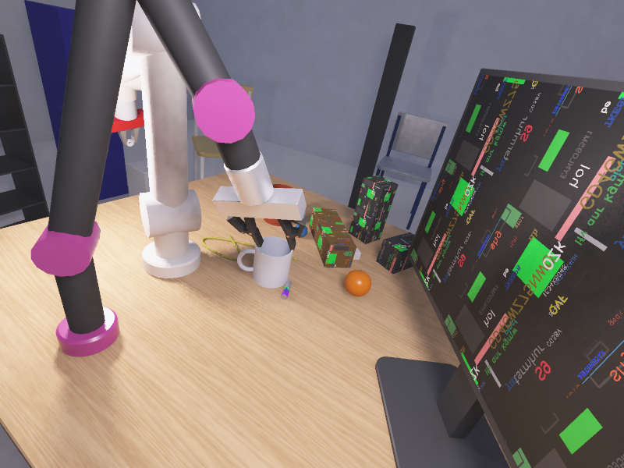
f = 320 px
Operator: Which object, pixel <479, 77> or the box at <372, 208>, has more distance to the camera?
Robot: The box at <372, 208>.
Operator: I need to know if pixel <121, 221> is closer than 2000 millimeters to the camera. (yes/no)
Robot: yes
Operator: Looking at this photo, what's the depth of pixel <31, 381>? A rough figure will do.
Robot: I'd say 441 millimeters.
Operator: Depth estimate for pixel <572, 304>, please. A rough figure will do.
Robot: Pixel <572, 304> sits about 300 millimeters away.
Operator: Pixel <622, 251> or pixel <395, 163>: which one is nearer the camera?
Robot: Pixel <622, 251> is closest.
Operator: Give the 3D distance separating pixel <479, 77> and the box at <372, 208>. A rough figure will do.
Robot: Estimated: 437 millimeters.
